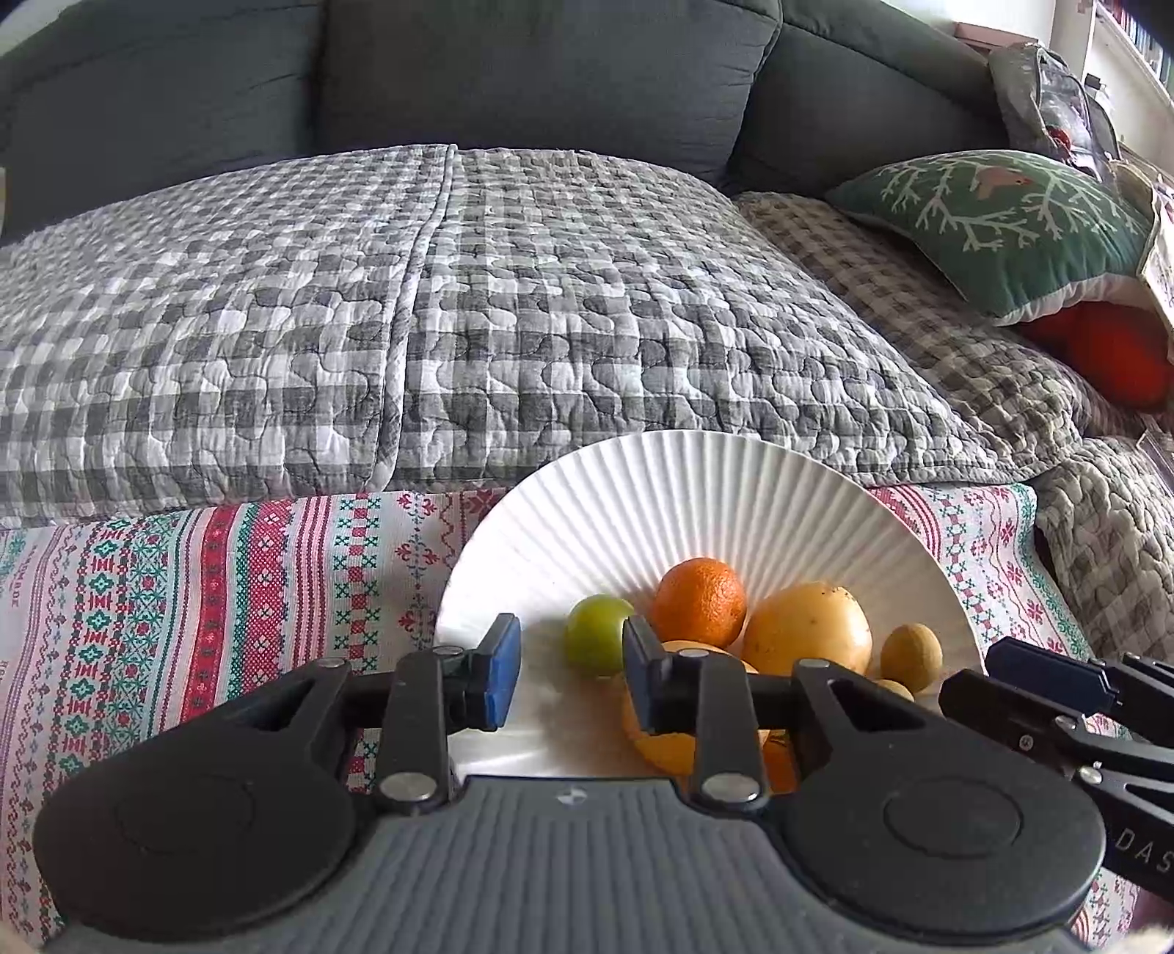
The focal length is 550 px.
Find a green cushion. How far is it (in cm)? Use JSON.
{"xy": [990, 219], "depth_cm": 32.6}
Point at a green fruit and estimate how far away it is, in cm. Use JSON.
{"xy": [598, 634], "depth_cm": 17.5}
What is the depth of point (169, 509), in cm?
21.5
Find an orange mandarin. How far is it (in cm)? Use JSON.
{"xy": [700, 602], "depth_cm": 18.3}
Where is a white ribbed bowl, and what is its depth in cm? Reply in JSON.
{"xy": [698, 500], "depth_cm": 22.7}
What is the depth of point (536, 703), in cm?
16.7
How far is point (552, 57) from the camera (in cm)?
48.5
